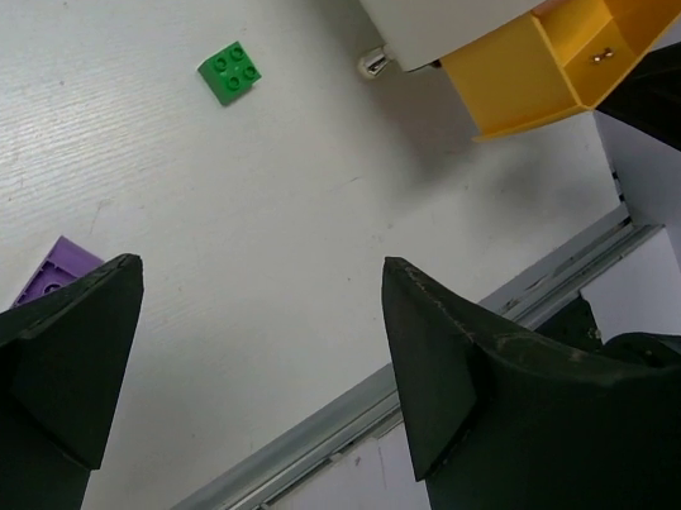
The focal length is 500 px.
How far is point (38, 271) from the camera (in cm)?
29.0
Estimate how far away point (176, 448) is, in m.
0.34
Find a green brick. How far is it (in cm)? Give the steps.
Pixel: (231, 74)
Opposite edges: (208, 88), (250, 59)
Size in pixels = √((250 - 208)² + (88 - 59)²) = 51 px
Real size ≈ 3.7 cm
Depth = focal length × real size / size in pixels = 500 × 3.7 / 51 = 36.3 cm
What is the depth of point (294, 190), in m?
0.39
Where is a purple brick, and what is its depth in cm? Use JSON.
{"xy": [61, 270], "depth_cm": 29.7}
